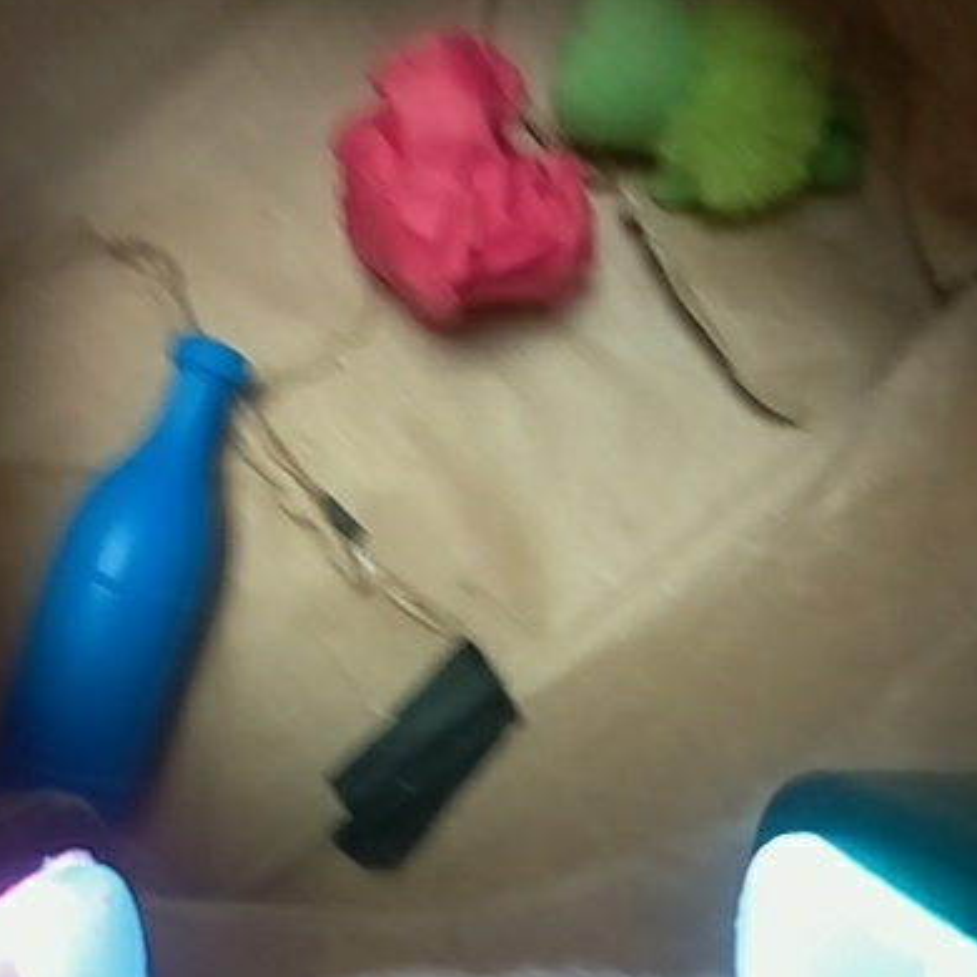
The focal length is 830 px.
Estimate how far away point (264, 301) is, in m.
0.201
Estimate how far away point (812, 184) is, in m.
0.194
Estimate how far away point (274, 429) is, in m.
0.200
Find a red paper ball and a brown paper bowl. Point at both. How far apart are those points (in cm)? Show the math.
Red paper ball: at (464, 176), depth ≈ 16.0 cm
Brown paper bowl: at (832, 597), depth ≈ 17.6 cm
Difference across the image ≈ 11.6 cm
Depth difference = 17.6 − 16.0 = 1.6 cm
Total distance = √(difference across the image² + depth difference²) = √(11.6² + 1.6²) = 11.7 cm
